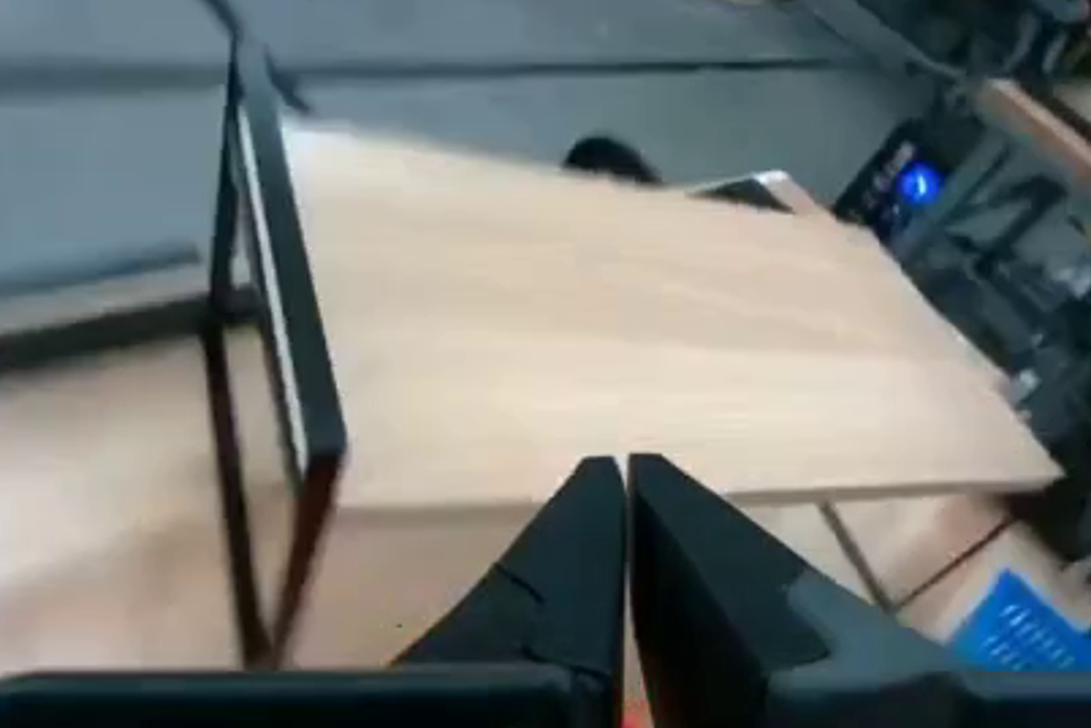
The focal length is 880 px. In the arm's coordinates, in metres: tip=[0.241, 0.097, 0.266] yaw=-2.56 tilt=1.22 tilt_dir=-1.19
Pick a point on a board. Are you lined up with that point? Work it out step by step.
Board: pixel (614, 335)
Going straight down, the gripper lands: below the image
Error right in the image ≈ 0.098 m
Error up in the image ≈ 0.212 m
Image right, in the arm's axes = (cos(yaw), sin(yaw)) = (cos(-2.56), sin(-2.56)) = (-0.836, -0.549)
Image up, in the arm's axes = (-sin(yaw), cos(yaw)) = (0.549, -0.836)
Move = error right × image right + error up × image up = 0.098 × (-0.836, -0.549) + 0.212 × (0.549, -0.836) = (0.034, -0.231) m
New position = tip + move = (0.241, 0.097) + (0.034, -0.231) = (0.275, -0.134) m
Length of the move = √(0.034² + (-0.231)²) = 0.233 m
Lined up (within 0.02 m)? 0.233 ≥ 0.02, so no
